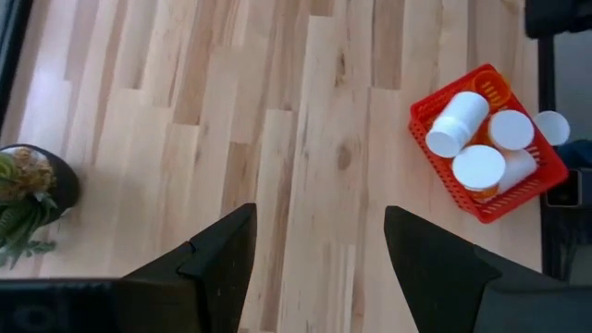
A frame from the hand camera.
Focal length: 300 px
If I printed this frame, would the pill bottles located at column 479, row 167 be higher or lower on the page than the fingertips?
Higher.

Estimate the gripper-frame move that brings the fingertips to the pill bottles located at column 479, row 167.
Right by 16.9 cm, down by 4.3 cm, forward by 18.1 cm.

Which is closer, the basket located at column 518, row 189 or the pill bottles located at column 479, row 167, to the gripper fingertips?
The pill bottles.

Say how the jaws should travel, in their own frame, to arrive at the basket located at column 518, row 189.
Right by 24.0 cm, down by 8.1 cm, forward by 21.4 cm.

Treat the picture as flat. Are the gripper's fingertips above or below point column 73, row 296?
Above.

